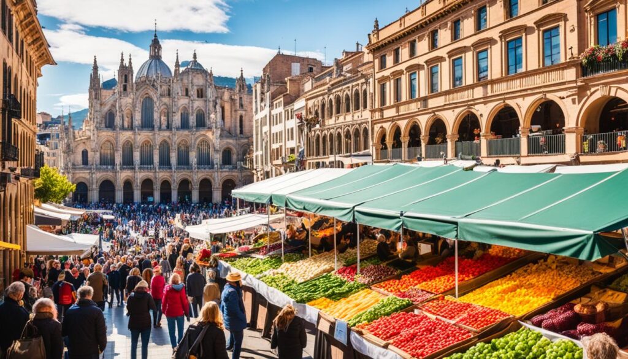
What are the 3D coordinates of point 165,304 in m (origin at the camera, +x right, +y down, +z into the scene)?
(-2.70, 2.28, 9.86)

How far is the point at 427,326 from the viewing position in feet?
26.2

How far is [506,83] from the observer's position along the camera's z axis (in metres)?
22.0

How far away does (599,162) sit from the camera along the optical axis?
18109 mm

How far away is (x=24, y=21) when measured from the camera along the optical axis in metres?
21.2

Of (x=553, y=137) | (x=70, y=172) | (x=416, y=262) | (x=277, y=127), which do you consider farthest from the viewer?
(x=70, y=172)

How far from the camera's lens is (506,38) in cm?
2206

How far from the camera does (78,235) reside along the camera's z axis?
1981cm

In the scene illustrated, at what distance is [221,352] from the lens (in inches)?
260

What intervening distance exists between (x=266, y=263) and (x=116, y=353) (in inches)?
198

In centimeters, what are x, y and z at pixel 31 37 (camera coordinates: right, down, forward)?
(-1247, -625, 2389)

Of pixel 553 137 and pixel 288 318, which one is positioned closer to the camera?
pixel 288 318

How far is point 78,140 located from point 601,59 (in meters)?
69.7

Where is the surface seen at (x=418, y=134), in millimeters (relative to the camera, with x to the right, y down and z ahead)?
(5884, -2554, 30453)

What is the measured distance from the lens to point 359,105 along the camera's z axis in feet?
119

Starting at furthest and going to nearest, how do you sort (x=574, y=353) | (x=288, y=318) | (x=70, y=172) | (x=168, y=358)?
(x=70, y=172) → (x=168, y=358) → (x=288, y=318) → (x=574, y=353)

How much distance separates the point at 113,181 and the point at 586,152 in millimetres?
66557

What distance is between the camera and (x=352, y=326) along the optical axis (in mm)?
8672

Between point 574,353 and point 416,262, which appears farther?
point 416,262

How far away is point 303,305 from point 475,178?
4254 millimetres

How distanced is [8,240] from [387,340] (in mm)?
15239

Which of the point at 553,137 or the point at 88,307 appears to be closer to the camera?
the point at 88,307

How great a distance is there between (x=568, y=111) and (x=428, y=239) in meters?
9.56
